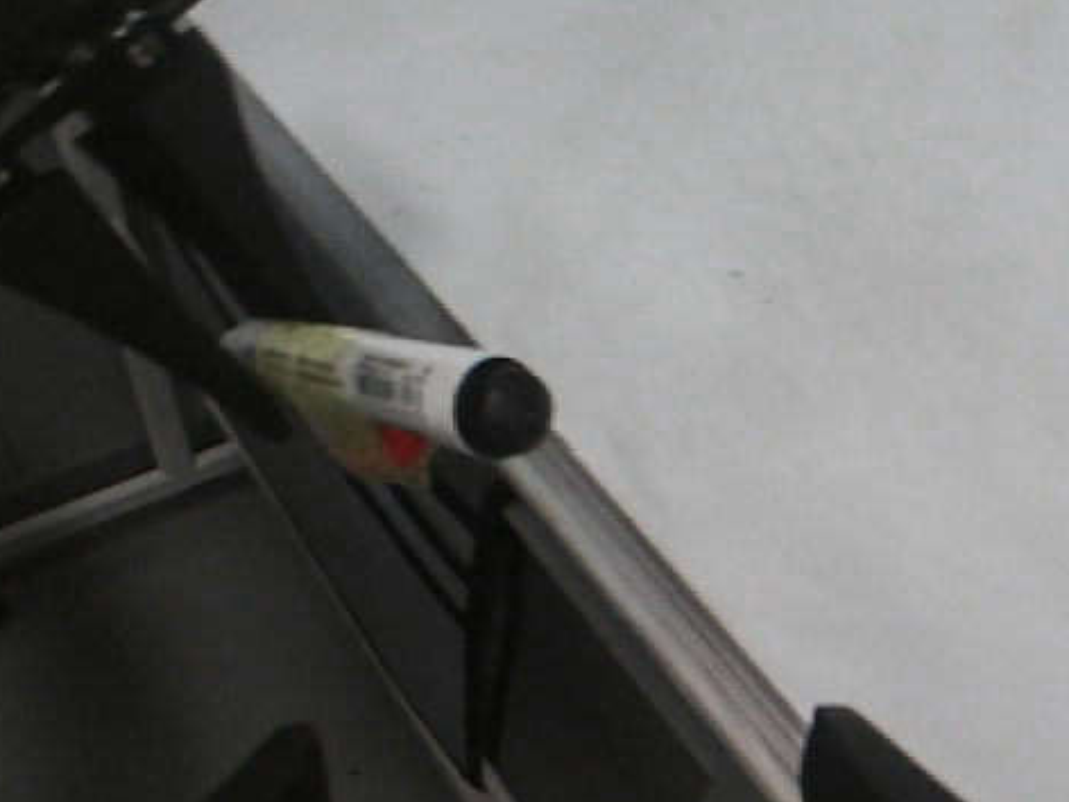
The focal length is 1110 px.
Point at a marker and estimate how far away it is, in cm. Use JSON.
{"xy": [476, 402], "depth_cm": 16.1}
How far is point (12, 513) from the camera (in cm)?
122.4
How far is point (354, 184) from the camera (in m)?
0.37
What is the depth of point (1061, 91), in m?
0.25
